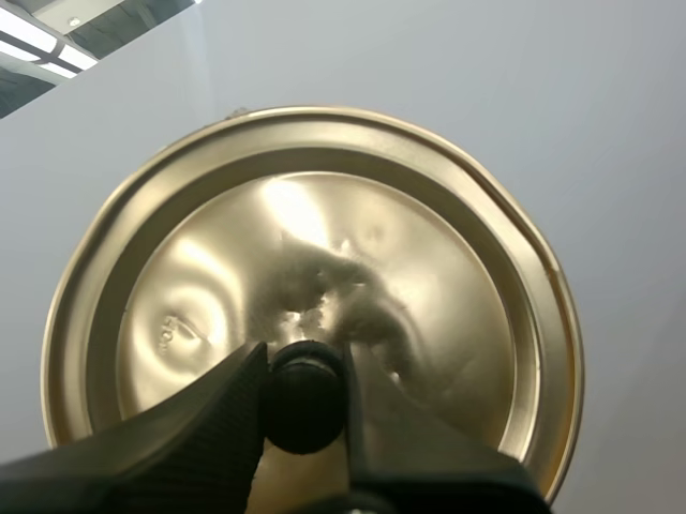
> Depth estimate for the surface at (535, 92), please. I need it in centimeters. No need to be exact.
The surface at (535, 92) sits about 42 cm away.
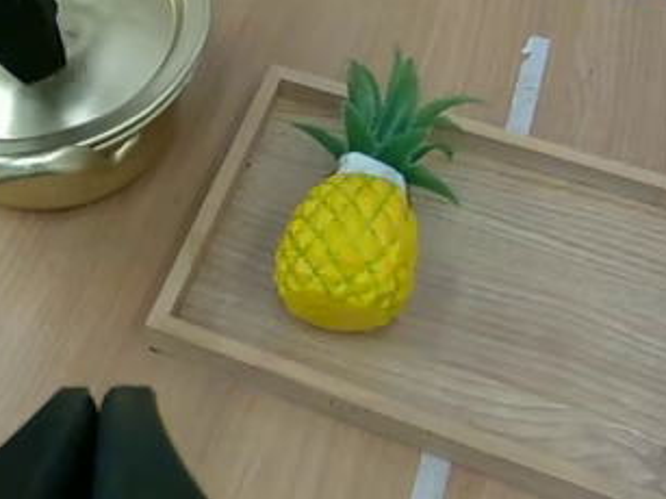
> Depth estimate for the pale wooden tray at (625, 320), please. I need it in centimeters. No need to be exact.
The pale wooden tray at (625, 320) sits about 40 cm away.
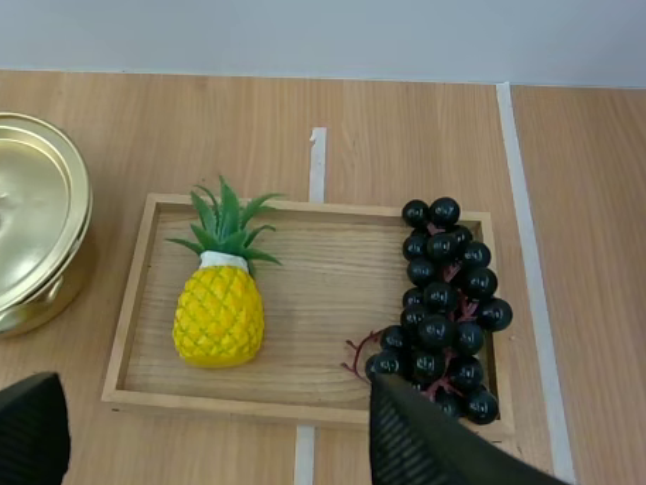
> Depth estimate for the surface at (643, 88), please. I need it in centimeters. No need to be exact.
The surface at (643, 88) sits about 51 cm away.
